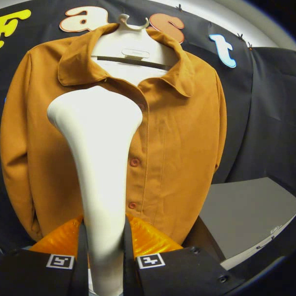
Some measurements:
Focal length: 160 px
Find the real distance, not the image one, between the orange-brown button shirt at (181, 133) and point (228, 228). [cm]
27.2 centimetres
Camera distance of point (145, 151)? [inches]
10.4 inches
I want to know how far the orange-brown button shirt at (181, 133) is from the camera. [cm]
27.8 centimetres
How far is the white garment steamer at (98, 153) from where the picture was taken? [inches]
4.1 inches
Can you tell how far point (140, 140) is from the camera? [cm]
25.6 centimetres
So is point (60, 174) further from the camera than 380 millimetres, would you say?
No
